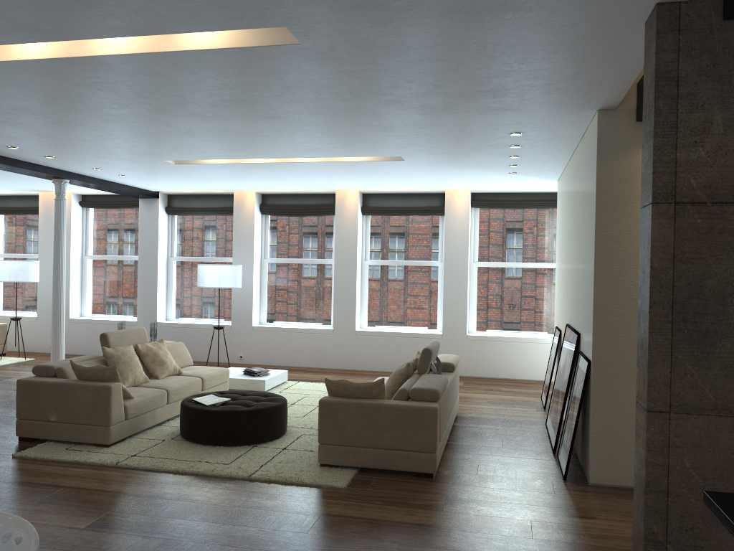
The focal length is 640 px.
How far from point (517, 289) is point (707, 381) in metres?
7.43

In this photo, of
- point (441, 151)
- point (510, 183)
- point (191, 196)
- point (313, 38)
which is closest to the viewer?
point (313, 38)

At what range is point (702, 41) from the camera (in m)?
3.03

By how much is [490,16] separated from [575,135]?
9.96 feet

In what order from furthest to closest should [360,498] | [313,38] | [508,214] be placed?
[508,214], [360,498], [313,38]

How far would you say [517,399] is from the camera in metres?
8.51

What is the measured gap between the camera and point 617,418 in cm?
505

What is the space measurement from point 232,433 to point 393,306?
17.5 feet

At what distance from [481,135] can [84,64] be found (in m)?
3.51

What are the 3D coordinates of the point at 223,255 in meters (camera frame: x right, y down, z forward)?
(-2.60, -0.36, 11.54)

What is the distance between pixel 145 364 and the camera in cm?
725

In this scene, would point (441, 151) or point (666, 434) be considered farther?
point (441, 151)

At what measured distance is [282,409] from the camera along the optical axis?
246 inches

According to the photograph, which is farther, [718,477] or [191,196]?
[191,196]

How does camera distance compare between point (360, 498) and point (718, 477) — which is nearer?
point (718, 477)

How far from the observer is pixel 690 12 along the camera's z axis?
304cm

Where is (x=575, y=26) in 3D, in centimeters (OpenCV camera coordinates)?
(111, -132, 338)

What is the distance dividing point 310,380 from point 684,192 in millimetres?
7246

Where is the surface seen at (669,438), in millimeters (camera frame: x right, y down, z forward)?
(1458, 787, 3067)

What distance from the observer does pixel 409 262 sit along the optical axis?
35.3 feet

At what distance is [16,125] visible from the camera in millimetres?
6088

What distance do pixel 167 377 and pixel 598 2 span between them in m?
6.00

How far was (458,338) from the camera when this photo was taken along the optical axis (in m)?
10.3
